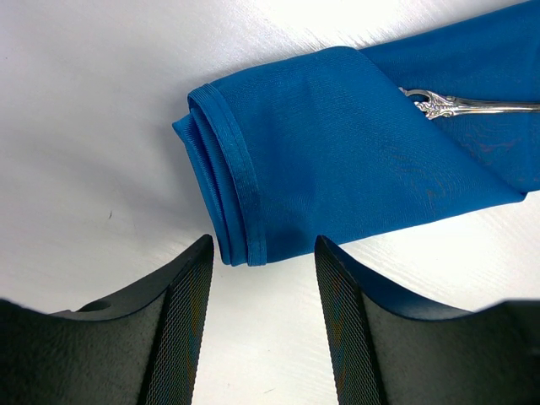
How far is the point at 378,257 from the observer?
19.7cm

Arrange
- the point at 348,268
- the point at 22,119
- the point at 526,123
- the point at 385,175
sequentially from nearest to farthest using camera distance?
the point at 348,268
the point at 22,119
the point at 385,175
the point at 526,123

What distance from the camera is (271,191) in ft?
0.47

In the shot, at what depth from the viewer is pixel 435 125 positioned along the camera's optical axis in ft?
0.52

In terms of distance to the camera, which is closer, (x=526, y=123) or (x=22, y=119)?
(x=22, y=119)

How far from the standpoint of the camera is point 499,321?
0.04 meters

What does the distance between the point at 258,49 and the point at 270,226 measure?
76mm

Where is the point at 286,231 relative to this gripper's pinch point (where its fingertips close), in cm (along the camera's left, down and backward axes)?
(-1.0, -0.6, -0.2)

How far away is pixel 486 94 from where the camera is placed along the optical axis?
0.535ft

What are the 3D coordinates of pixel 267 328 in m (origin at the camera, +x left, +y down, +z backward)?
(0.002, 0.073, -0.195)

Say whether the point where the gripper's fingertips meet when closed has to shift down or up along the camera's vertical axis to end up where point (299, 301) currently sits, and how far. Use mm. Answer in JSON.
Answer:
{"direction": "down", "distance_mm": 39}

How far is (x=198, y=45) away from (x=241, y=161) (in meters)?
0.05

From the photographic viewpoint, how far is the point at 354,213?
0.522 ft

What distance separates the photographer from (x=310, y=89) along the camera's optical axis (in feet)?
0.44

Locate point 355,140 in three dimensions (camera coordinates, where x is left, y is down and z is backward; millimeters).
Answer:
(-37, -28, -145)

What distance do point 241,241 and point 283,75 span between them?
0.232ft

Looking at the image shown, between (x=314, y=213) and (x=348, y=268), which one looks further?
(x=314, y=213)

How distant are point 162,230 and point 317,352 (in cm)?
12.9

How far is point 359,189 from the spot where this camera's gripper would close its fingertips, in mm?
52

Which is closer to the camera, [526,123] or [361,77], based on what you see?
[361,77]

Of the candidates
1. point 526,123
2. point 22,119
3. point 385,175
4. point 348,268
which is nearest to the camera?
point 348,268

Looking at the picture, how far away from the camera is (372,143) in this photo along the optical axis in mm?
147

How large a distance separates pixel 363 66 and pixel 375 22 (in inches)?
1.07

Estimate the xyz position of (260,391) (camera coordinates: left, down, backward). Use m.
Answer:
(0.007, 0.121, -0.212)

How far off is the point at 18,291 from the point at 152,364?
0.12 m

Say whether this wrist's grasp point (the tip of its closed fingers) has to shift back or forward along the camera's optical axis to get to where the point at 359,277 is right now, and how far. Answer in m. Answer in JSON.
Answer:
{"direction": "back", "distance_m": 0.052}

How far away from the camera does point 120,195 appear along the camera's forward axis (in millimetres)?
147
